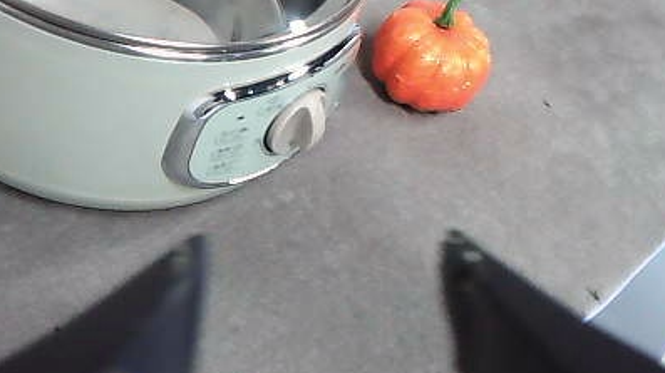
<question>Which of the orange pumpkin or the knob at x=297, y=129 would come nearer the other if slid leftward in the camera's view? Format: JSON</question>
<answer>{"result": "the orange pumpkin"}</answer>
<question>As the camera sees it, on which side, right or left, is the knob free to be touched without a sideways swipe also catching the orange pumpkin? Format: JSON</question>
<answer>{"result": "left"}</answer>
